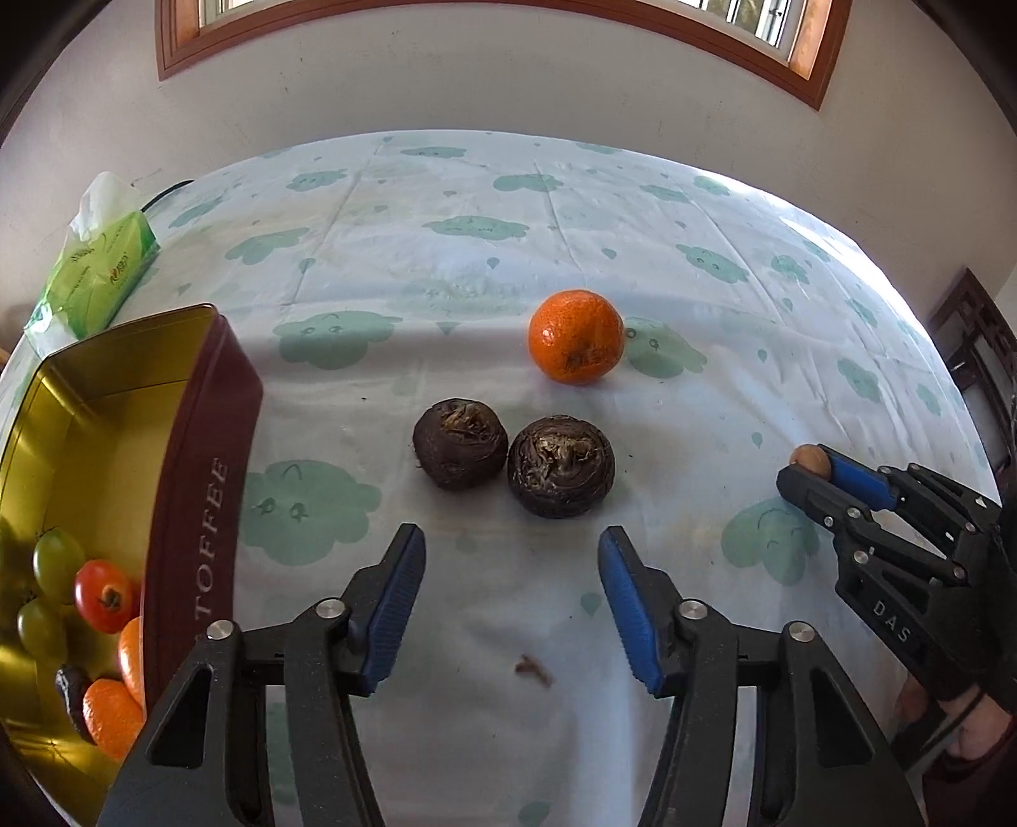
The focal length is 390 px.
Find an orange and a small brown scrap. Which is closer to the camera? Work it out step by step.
Orange: pixel (576, 336), depth ≈ 15.5 cm
Small brown scrap: pixel (533, 669), depth ≈ 11.5 cm
Compare the depths: 11.5 < 15.5
Closer: small brown scrap
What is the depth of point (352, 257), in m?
0.218
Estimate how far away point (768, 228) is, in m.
0.347
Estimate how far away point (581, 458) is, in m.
0.132
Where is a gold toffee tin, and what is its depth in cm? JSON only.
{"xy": [203, 445], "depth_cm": 10.8}
